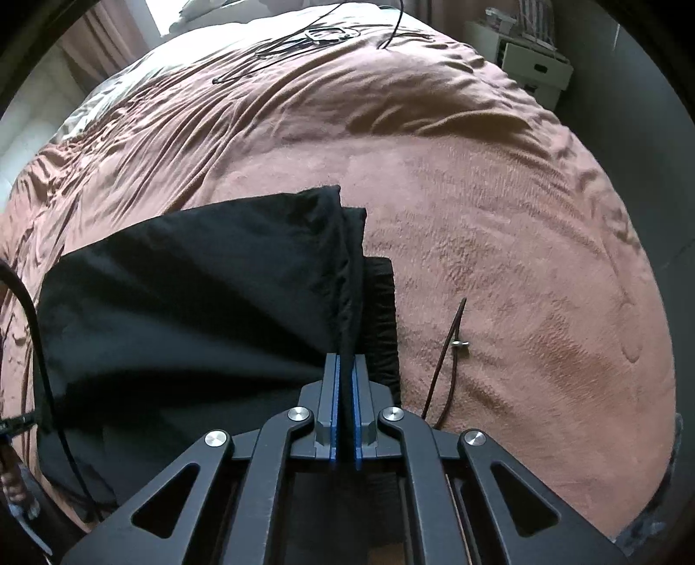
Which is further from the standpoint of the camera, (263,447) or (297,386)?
(297,386)

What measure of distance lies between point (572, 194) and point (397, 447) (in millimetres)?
306

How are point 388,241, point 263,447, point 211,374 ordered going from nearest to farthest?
point 263,447, point 211,374, point 388,241

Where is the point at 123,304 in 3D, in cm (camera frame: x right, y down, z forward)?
(-17.2, 0.3, 15.7)

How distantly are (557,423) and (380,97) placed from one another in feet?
1.123

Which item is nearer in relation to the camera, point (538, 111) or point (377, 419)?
point (377, 419)

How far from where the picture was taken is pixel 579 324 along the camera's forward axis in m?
0.159

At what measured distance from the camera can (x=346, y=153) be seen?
0.768 feet

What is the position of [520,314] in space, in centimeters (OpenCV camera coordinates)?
(12.2, 1.0, 16.7)

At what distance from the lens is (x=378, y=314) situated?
5.83 inches

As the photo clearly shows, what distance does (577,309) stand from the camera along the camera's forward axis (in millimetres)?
163

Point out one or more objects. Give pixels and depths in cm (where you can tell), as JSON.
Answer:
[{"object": "curtain", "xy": [108, 38]}, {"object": "rumpled pink-brown blanket", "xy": [477, 194], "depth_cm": 20.5}]

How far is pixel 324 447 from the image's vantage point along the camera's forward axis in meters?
0.073

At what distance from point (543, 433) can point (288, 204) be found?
9.22 inches

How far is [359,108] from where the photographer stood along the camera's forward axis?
0.240 m

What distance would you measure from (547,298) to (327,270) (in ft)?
0.541

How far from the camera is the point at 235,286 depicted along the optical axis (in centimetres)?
15.2

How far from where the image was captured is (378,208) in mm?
208
